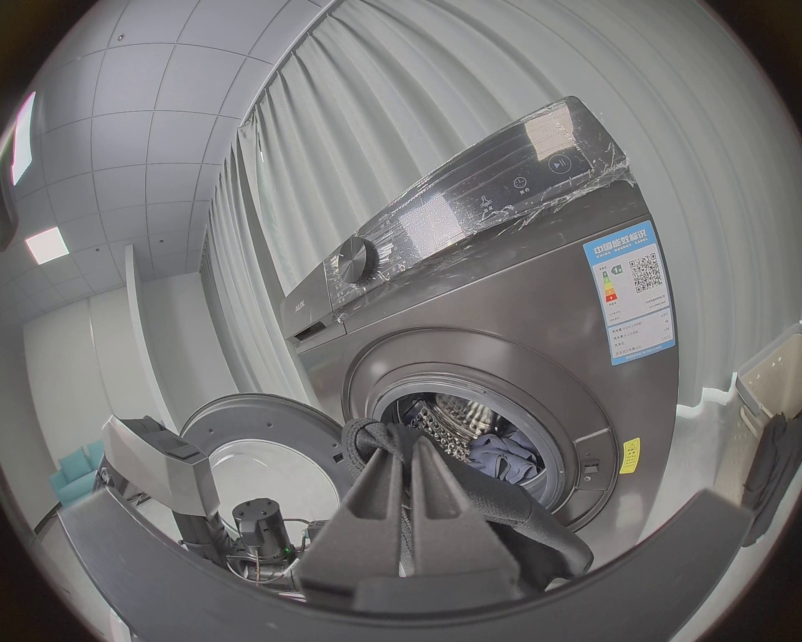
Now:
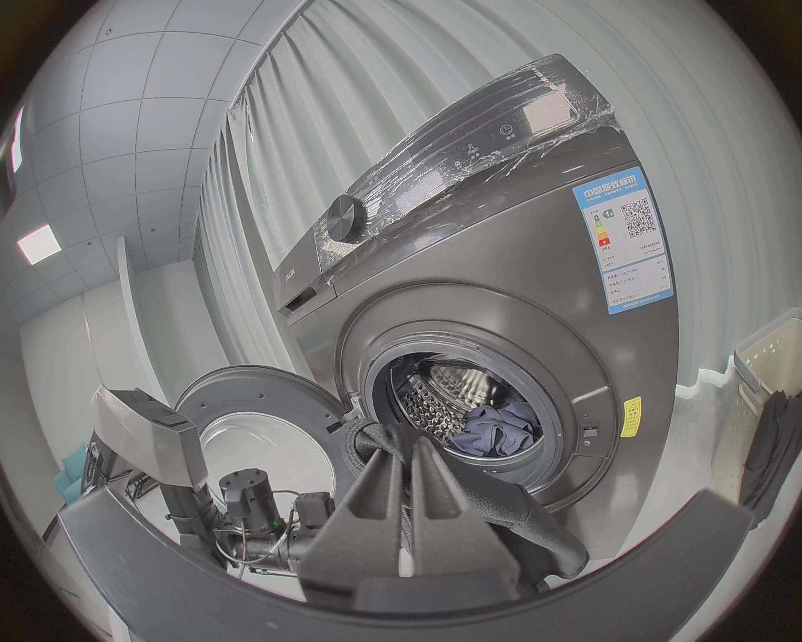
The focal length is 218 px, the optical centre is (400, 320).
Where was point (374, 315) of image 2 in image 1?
[383, 353]
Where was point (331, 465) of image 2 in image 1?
[337, 493]
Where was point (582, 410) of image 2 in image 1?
[584, 449]
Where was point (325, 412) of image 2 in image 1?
[332, 442]
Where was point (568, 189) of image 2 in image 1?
[579, 245]
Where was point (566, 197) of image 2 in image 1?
[576, 254]
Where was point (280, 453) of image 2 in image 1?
[286, 479]
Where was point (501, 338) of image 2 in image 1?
[507, 383]
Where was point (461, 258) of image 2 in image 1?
[471, 309]
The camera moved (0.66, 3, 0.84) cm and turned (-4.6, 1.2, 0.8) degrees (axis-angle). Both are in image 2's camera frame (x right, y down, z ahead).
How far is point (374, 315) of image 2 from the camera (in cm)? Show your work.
Match in image 1: (383, 353)
Lens distortion: small
With the camera's turn undone = (383, 353) rotated by (4.6, -1.2, -0.8) degrees = (379, 336)
Parallax in y = 336 - 315 = 21 px
Pixels from centre = 336 - 320 = 16 px
Depth = (focal length * move down - pixels from centre * move ahead) / parallax = (218 * 3 - 16 * 0.84) / 21 = (654 - 13.44) / 21 = 640.56 / 21 = 30.5 cm
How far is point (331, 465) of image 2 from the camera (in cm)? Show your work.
Match in image 1: (337, 493)
Lens distortion: too large to triangulate
Depth by eye: about 37.4 cm
